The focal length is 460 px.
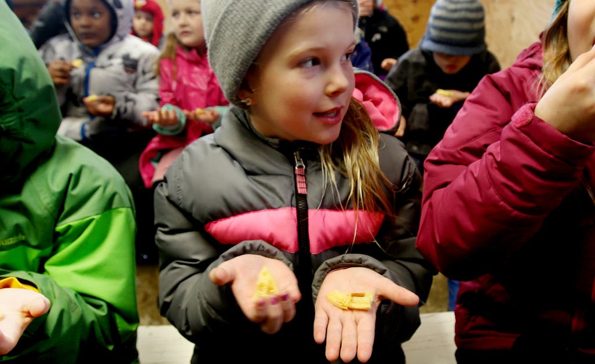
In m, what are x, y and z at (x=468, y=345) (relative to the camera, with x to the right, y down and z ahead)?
(0.34, 0.33, 0.93)

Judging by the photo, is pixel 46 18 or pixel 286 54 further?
pixel 46 18

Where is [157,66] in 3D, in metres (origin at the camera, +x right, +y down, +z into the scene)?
(-0.64, -0.53, 2.10)

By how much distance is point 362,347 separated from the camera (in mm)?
632

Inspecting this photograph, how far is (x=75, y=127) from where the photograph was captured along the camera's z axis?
2.01 meters

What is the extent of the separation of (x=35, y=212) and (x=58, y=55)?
1.58 meters

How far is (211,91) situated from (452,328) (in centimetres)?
134

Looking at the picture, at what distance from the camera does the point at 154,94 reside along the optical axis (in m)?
2.06

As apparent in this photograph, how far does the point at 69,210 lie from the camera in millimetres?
866

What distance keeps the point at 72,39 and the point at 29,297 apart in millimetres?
1834

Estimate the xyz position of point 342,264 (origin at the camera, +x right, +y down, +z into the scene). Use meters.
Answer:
(0.08, 0.14, 0.78)

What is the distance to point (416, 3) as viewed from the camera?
13.6 ft

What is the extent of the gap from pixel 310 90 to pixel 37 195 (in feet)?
1.77

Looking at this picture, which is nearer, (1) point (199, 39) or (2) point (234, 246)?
(2) point (234, 246)

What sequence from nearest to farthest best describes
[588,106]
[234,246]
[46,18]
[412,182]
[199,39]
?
[588,106] < [234,246] < [412,182] < [199,39] < [46,18]

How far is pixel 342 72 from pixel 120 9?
1696 millimetres

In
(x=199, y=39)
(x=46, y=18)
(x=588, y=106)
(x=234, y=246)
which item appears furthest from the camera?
(x=46, y=18)

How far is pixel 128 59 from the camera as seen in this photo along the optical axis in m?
2.11

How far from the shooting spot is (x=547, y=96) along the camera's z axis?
0.62 metres

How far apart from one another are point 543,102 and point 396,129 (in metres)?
0.41

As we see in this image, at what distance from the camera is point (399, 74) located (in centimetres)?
218

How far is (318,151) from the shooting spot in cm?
88

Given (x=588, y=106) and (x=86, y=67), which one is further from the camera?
(x=86, y=67)
